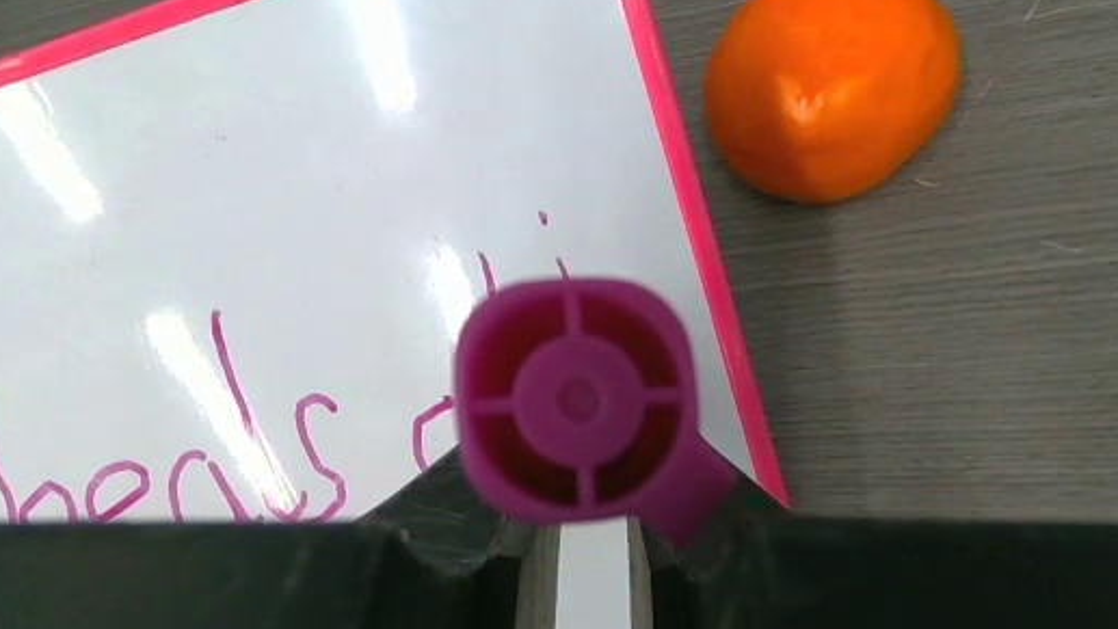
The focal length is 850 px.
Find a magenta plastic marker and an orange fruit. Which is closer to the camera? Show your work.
Magenta plastic marker: at (576, 396), depth ≈ 6.5 cm
Orange fruit: at (831, 78), depth ≈ 25.4 cm
Compare the depths: 6.5 < 25.4
Closer: magenta plastic marker
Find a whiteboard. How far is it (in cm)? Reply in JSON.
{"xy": [221, 217], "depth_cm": 19.6}
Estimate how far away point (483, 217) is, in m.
0.191
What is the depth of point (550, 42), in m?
0.179
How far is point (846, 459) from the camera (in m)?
0.279
